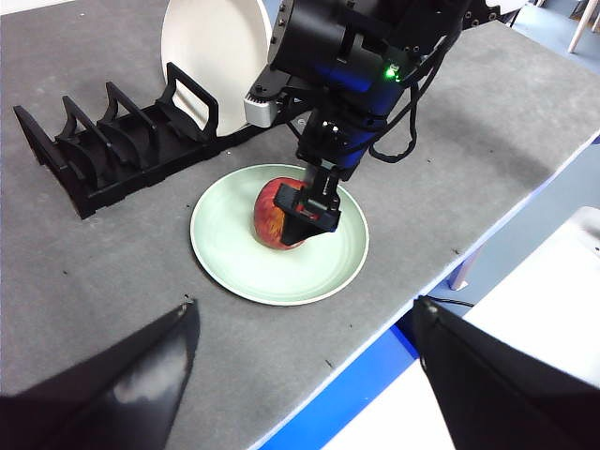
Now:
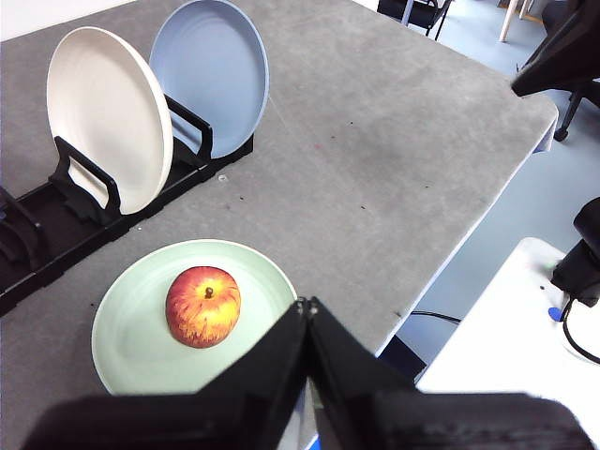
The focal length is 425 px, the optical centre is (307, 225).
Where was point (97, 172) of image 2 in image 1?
[202, 94]
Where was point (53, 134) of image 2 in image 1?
[165, 62]
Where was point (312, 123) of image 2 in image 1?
hidden
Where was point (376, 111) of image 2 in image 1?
[447, 81]
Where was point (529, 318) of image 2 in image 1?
[582, 273]
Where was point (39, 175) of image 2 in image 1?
[145, 101]
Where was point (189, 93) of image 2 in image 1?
hidden
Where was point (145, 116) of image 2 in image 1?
[250, 48]
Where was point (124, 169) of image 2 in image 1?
[222, 97]
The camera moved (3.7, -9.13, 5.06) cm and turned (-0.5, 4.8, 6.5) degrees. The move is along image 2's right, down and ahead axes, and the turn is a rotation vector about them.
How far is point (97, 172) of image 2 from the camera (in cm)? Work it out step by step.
Same point in image 1: (202, 94)
Lens distortion: small
Corrected for the turn = (202, 94) rotated by (0.5, -4.8, -6.5) degrees = (148, 102)
Parallax in y = 102 − 172 = -70 px
Pixels from centre = 102 − 225 = -123 px
Depth = (focal length × move down − pixels from centre × move ahead) ÷ parallax = (425 × (-9.13) − (-123) × 5.06) ÷ (-70) = (-3880.25 − (-622.38)) ÷ (-70) = -3257.87 ÷ (-70) = 46.5 cm
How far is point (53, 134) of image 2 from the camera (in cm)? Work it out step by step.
Same point in image 1: (165, 62)
Lens distortion: small
Corrected for the turn = (165, 62) rotated by (0.5, -4.8, -6.5) degrees = (105, 72)
Parallax in y = 72 − 134 = -62 px
Pixels from centre = 72 − 225 = -153 px
Depth = (focal length × move down − pixels from centre × move ahead) ÷ parallax = (425 × (-9.13) − (-153) × 5.06) ÷ (-62) = (-3880.25 − (-774.18)) ÷ (-62) = -3106.07 ÷ (-62) = 50.1 cm
